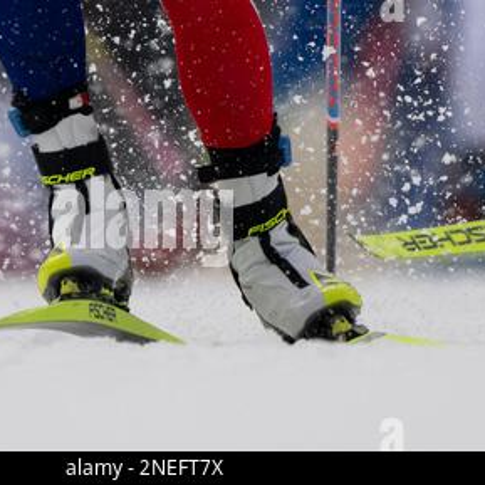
[request] Can you estimate how wide the ski boot located at 279,249 actually is (centimeters)? Just the number.
[reply] 9
[request] Looking at this photo, what's the depth of the ski boot located at 279,249 (centimeters)? Just the number.
[reply] 159
[request] Checking: how far is the yellow ski located at 73,323 from my camera right now (centimeters)? Just the number.
[reply] 148
